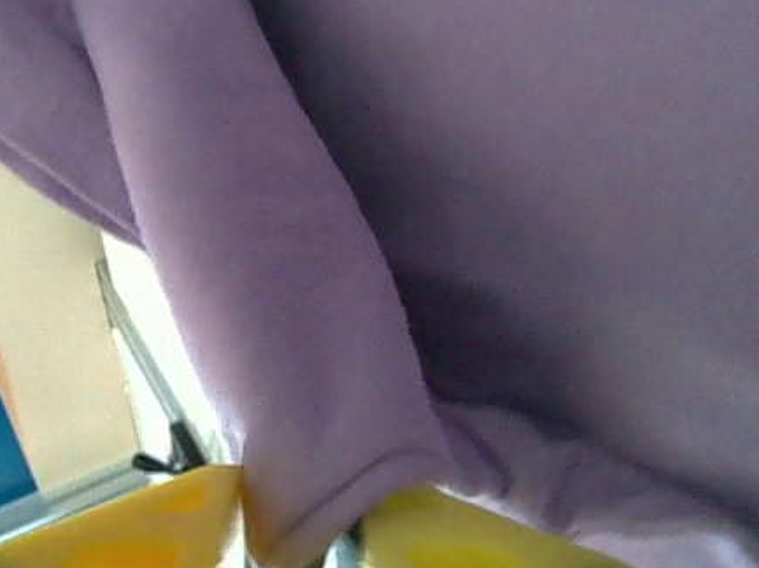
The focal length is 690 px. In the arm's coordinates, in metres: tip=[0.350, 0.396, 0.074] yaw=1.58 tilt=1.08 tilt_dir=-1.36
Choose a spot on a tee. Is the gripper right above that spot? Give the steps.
Tee: pixel (567, 93)
Where the gripper would land: (587, 357)
Gap right in the picture ≈ -0.017 m
Gap up in the picture ≈ 0.040 m
Picture right, in the arm's axes = (cos(yaw), sin(yaw)) = (cos(1.58), sin(1.58)) = (-0.009, 1.000)
Picture up, in the arm's axes = (-sin(yaw), cos(yaw)) = (-1.000, -0.009)
Move = gap right × picture right + gap up × picture up = -0.017 × (-0.009, 1.000) + 0.040 × (-1.000, -0.009) = (-0.040, -0.017) m
Target = tip + move = (0.350, 0.396) + (-0.040, -0.017) = (0.310, 0.379) m
Distance to move = √((-0.040)² + (-0.017)²) = 0.043 m
Lined up (within 0.02 m)? 0.043 ≥ 0.02, so no
